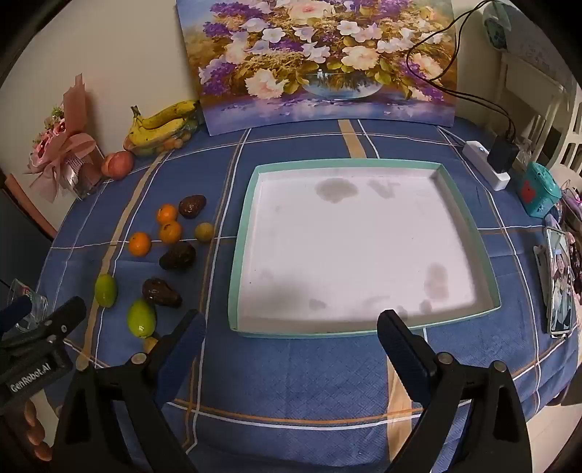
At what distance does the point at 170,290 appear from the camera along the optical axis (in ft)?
0.797

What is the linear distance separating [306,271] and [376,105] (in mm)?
400

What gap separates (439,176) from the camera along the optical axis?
11.11 inches

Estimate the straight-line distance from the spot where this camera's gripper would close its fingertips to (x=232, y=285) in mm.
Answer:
110

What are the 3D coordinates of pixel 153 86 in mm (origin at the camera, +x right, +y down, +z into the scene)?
(-363, -436, 388)

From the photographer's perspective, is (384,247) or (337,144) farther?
(337,144)

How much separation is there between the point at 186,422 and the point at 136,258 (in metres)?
0.254

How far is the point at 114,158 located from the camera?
16.38 inches

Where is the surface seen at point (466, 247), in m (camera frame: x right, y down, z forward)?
(0.233, -0.004, 0.228)

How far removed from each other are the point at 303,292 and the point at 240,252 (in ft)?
0.268

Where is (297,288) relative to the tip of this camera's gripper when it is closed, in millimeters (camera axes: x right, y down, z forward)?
(7, 5, 109)

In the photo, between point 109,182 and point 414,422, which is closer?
point 414,422

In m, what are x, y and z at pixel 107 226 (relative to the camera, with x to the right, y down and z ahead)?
(-0.390, -0.051, 0.357)

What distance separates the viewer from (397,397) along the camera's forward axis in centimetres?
16.4

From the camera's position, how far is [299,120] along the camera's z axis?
42.9cm

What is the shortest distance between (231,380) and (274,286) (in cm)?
11.3

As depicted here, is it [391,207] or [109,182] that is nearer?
[391,207]

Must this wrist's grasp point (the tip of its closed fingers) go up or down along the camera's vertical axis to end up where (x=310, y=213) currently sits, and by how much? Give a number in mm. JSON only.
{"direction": "up", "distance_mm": 84}

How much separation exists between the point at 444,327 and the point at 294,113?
468 millimetres

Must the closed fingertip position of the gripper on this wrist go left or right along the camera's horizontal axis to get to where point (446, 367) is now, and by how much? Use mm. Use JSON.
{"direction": "right", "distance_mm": 53}

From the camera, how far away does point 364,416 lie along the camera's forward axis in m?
0.160

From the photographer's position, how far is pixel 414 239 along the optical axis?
0.248 m

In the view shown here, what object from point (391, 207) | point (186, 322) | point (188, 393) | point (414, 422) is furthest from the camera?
point (391, 207)

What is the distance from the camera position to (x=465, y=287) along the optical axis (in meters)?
0.205

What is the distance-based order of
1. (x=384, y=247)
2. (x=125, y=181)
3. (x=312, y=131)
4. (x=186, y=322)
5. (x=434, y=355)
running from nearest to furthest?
(x=434, y=355)
(x=186, y=322)
(x=384, y=247)
(x=312, y=131)
(x=125, y=181)

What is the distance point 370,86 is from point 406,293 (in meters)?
0.414

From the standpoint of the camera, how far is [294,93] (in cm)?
38.2
